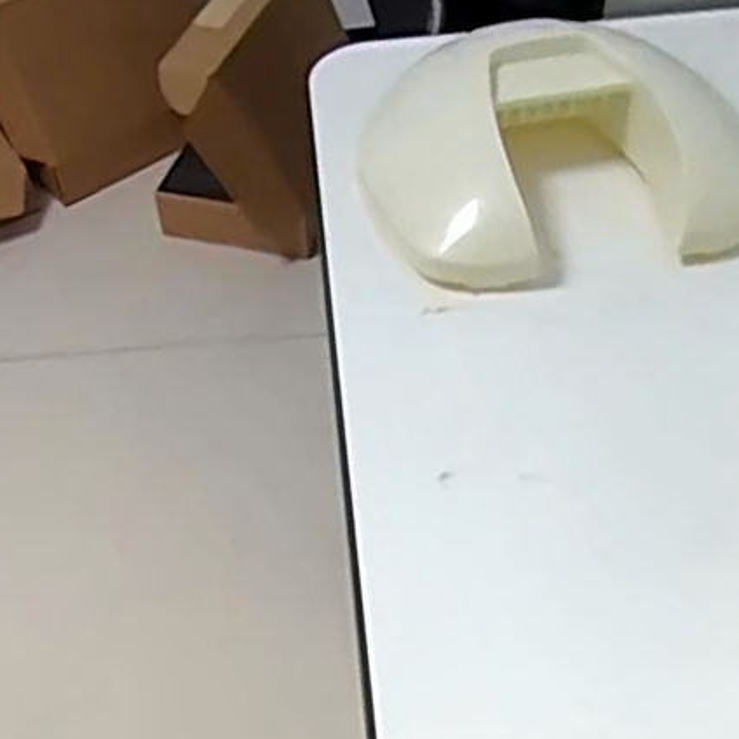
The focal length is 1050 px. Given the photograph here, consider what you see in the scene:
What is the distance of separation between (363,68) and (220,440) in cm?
106.5

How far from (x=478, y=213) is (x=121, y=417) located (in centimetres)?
115.2

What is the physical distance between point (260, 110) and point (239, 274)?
241 millimetres

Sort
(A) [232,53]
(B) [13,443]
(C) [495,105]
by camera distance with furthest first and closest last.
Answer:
1. (B) [13,443]
2. (A) [232,53]
3. (C) [495,105]

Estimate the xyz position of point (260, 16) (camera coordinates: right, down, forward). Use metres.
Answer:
(-0.151, -0.482, 1.480)

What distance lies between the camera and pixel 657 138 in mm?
533

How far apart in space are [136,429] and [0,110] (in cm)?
55.5

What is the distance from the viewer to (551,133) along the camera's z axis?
58.1 centimetres

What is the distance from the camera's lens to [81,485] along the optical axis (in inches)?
64.23

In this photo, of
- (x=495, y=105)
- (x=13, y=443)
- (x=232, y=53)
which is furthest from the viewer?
(x=13, y=443)

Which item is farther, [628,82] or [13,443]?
[13,443]

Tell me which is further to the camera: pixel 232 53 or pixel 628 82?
pixel 232 53

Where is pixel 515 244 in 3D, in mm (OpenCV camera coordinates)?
(67, -57, 500)

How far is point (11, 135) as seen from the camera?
1674 millimetres

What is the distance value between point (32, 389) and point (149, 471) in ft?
0.744

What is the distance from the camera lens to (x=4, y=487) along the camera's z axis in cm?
161.0

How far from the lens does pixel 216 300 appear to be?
1.571 m

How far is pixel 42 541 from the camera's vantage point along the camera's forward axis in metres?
1.648

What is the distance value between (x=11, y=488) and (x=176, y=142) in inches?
24.21

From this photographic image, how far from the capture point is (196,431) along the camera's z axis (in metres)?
1.620

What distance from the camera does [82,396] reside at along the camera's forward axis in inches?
61.44

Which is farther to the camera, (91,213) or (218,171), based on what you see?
(91,213)

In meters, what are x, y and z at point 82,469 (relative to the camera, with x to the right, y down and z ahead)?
(-0.449, 0.156, 1.620)
